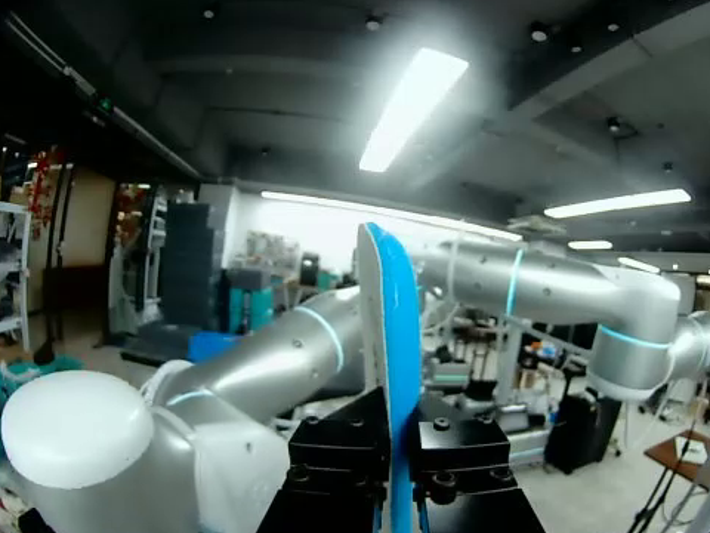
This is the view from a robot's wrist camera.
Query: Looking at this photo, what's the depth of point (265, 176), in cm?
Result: 479.3 cm
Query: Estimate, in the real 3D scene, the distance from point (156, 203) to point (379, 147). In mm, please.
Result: 2727 mm
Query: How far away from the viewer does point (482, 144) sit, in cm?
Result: 320.7 cm
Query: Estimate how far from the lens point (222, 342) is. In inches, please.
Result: 55.1 in
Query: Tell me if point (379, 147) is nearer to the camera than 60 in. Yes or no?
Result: no
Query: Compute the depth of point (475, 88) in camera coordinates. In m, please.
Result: 2.309 m
